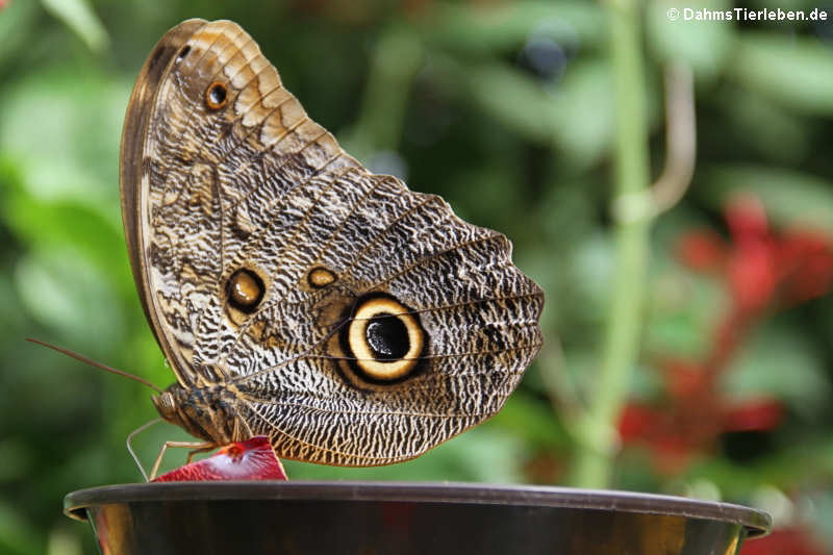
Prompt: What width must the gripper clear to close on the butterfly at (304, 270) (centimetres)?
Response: About 6.6 centimetres.

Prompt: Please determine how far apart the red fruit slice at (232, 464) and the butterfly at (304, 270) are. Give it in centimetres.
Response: Looks like 5.6 centimetres.

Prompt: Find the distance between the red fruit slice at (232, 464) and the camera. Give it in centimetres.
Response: It's about 25.9 centimetres away.

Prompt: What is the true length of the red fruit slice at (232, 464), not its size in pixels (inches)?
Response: About 0.8 inches, I think.

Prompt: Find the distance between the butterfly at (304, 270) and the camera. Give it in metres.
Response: 0.303 metres from the camera.

